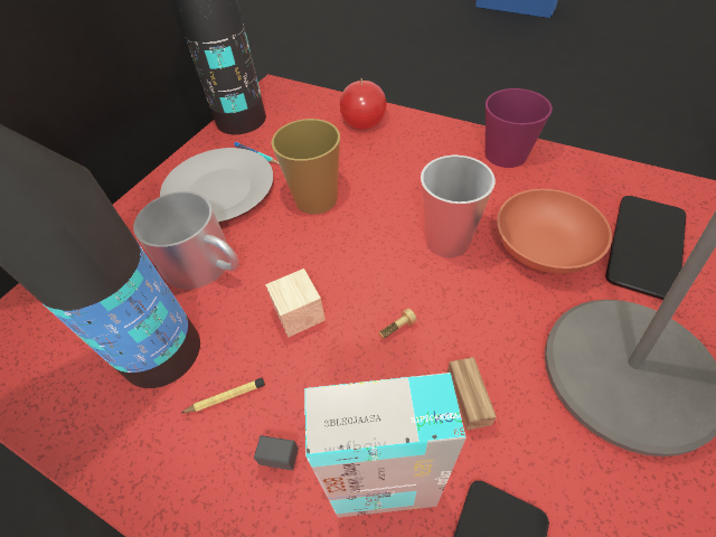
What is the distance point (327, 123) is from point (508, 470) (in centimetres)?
45.0

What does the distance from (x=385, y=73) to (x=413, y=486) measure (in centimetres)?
233.0

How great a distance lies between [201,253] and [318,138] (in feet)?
0.727

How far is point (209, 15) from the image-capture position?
60.4 cm

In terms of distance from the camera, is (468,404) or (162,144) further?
(162,144)

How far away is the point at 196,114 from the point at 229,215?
0.447m

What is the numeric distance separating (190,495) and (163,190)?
424 mm

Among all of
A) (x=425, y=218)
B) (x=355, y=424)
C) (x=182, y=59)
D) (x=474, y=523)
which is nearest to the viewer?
(x=355, y=424)

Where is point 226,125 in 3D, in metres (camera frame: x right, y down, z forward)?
(-0.220, -0.239, 0.741)

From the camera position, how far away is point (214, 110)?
28.62 inches

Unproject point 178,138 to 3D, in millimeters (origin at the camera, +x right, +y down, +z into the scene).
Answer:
(-372, -270, 918)

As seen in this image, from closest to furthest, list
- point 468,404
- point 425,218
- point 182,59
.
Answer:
point 468,404, point 425,218, point 182,59

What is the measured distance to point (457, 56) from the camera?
2391mm

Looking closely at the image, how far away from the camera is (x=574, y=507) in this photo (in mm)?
384

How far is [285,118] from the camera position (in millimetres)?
775

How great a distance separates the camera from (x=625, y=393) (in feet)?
1.393

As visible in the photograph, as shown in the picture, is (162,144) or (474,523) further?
(162,144)

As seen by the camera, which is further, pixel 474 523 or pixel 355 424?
pixel 474 523

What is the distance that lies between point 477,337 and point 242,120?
1.697 feet

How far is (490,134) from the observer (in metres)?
0.633

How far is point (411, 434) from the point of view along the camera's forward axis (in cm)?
24.2

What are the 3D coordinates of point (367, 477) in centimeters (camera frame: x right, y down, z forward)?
(0.6, 13.5, 28.6)

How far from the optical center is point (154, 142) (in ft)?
2.853
